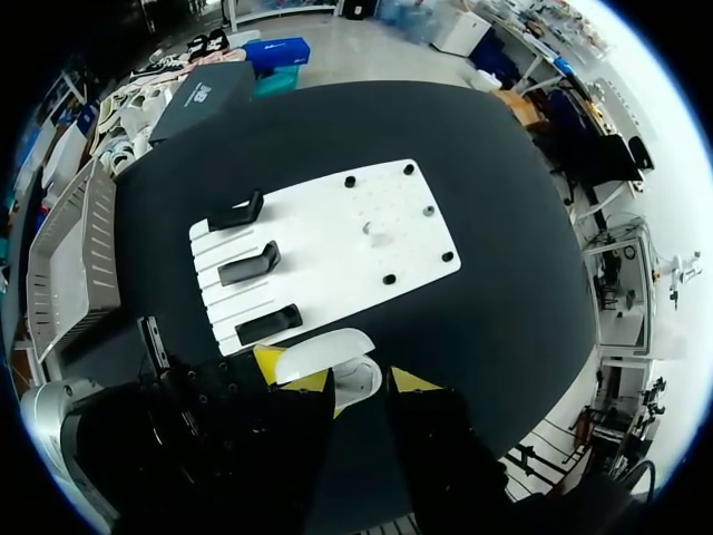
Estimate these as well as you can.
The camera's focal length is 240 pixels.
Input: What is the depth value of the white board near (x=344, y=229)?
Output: ~0.253 m.
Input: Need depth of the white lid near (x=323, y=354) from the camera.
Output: ~0.095 m.
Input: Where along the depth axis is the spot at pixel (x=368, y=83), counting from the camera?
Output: ~0.300 m.
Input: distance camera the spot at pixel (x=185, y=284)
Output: ~0.219 m.
